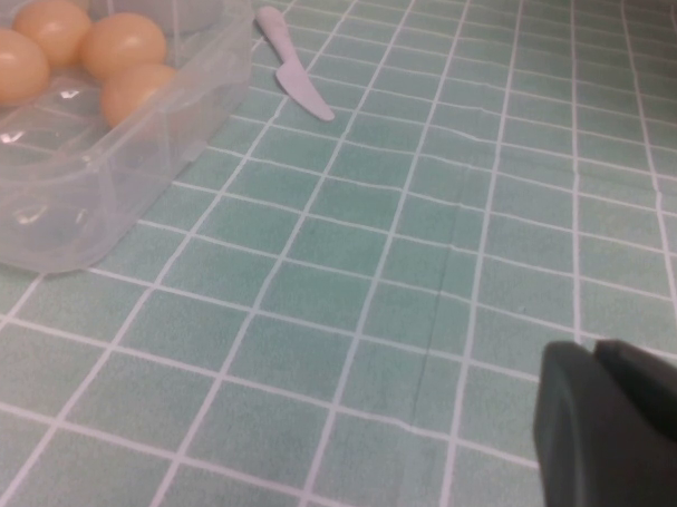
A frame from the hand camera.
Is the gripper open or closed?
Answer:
Can't tell; only part of it shows.
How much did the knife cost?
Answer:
I can't tell its price from the photo.
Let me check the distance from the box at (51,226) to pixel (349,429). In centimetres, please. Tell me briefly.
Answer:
I'd say 15.5 centimeters.
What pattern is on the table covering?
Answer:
It has a grid of pale lines on a green background.
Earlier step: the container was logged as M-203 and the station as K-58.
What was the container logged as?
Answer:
M-203
